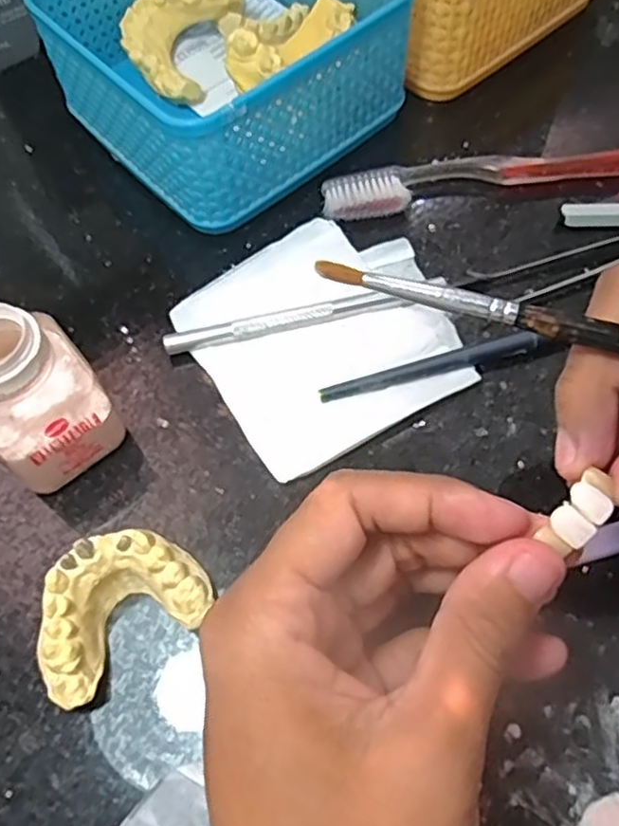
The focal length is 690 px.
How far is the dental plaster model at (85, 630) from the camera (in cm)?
22.0
